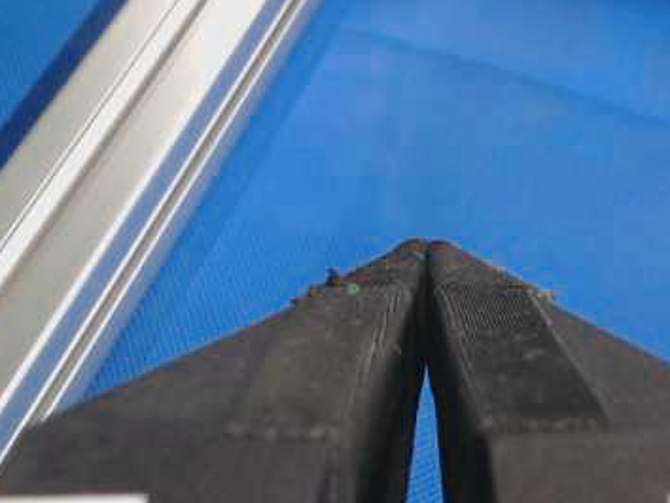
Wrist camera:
Q1. Checking: how far is the point at <245, 114> from the point at <69, 496>, in millimeters? Answer in JSON.
A1. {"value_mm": 220}

Q2. Give me the depth of the point at <192, 416>. In millimeters, please. Answer in JSON.
A2. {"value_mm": 82}

Q3. Checking: how far is the point at <659, 99> from my camera right now, in millimeters? Answer in JSON.
A3. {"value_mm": 295}

Q4. From the camera's point of view, is the point at <82, 326> or the point at <245, 114> farther away? Answer in JSON.
A4. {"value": "point at <245, 114>"}

